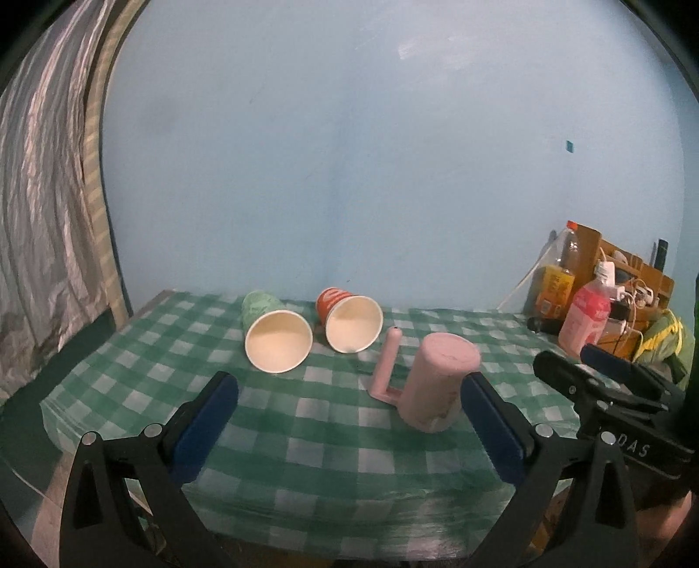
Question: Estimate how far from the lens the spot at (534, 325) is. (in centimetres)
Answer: 50.5 centimetres.

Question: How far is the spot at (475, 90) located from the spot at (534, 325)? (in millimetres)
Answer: 534 millimetres.

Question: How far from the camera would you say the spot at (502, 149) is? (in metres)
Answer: 0.443 metres.

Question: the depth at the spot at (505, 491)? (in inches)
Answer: 7.1 inches.

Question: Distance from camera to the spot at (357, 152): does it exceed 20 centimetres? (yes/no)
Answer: Yes.

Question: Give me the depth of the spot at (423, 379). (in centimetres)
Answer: 25.0 centimetres.

